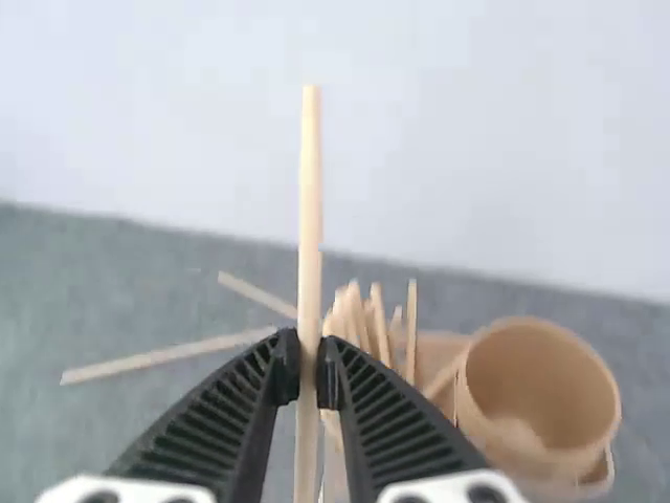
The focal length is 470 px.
Relative to the camera, the spot at pixel 544,48 sits at a depth of 39 cm.
The camera is separated from the spot at pixel 28,468 by 36 cm.
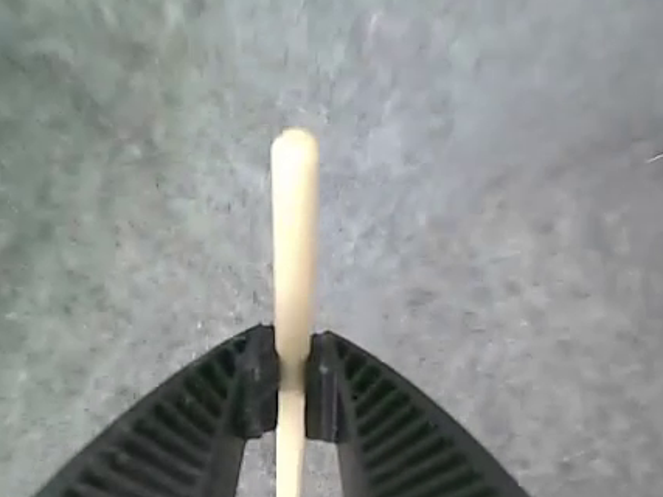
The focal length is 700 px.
Relative to the camera, the single wooden chopstick @ 294,239 sits at a depth of 11 cm.
The camera is separated from the spot at pixel 36,342 by 25 cm.
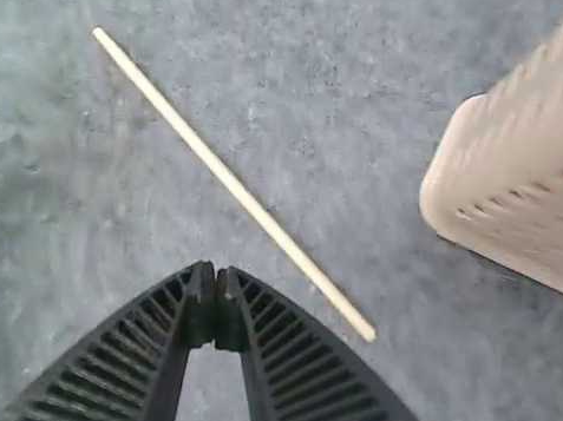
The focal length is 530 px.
Relative to the camera, the spot at pixel 427,238 sits at a depth of 25 cm.
The camera is separated from the pale wooden chopstick @ 230,182 by 25 cm.
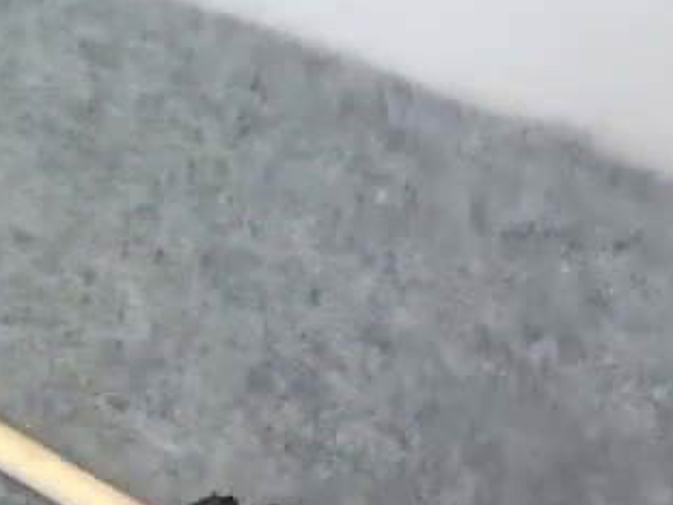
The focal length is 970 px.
Relative to the camera, the spot at pixel 564,376 sits at a depth of 15 cm.
The camera is separated from the spot at pixel 525,404 by 14 cm.
